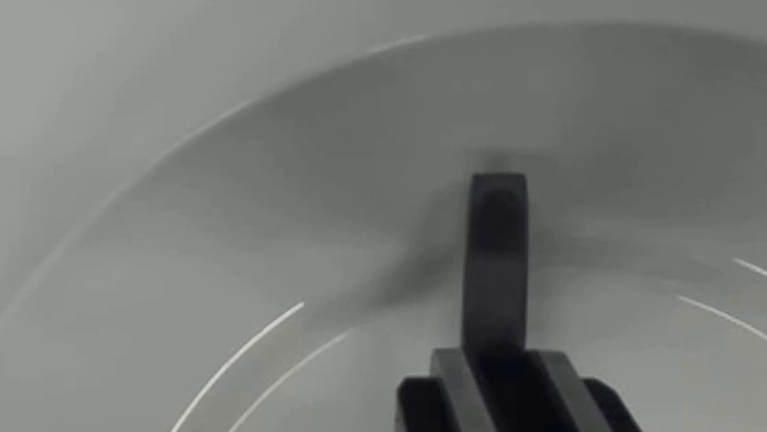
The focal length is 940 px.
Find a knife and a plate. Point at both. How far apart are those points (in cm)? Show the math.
Knife: pixel (495, 261), depth ≈ 17.0 cm
Plate: pixel (53, 356), depth ≈ 17.3 cm
Difference across the image ≈ 8.2 cm
Depth difference = 17.3 - 17.0 = 0.3 cm
Total distance = sqrt(difference across the image^2 + depth difference^2) = sqrt(8.2^2 + 0.3^2) = 8.2 cm
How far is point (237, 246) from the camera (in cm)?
17.5
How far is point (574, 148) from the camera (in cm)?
17.6
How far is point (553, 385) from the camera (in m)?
0.153
